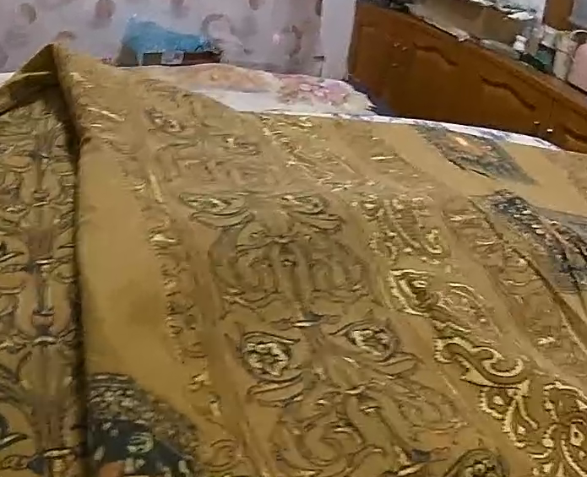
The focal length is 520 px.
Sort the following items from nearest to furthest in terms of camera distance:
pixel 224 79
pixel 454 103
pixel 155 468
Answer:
pixel 155 468 < pixel 224 79 < pixel 454 103

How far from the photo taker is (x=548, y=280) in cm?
26.5

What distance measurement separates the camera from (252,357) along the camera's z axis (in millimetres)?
168

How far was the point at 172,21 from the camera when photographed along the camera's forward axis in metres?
1.96

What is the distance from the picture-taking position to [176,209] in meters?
0.20

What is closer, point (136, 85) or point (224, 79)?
point (136, 85)

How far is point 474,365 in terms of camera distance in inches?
7.63

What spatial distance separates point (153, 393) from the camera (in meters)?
0.13

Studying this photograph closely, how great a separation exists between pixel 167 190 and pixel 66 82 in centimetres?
8.7

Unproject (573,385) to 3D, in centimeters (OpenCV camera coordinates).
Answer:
(12.4, 5.3, 19.4)

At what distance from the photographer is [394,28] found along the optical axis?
208.5cm

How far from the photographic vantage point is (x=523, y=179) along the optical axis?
401 mm

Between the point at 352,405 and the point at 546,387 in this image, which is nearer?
the point at 352,405

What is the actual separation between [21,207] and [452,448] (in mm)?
177

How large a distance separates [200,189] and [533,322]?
0.17 meters

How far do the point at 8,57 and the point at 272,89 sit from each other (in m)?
1.08

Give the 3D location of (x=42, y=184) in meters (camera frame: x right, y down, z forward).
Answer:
(-0.097, -0.025, 0.190)

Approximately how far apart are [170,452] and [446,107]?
198.0 centimetres

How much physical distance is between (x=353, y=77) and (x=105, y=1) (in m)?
1.16

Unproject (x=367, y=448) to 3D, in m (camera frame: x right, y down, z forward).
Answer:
(0.025, 0.063, 0.152)

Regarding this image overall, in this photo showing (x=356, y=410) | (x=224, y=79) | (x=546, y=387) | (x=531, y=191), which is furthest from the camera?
(x=224, y=79)

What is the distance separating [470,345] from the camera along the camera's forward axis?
8.00 inches

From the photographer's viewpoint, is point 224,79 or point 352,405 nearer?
point 352,405
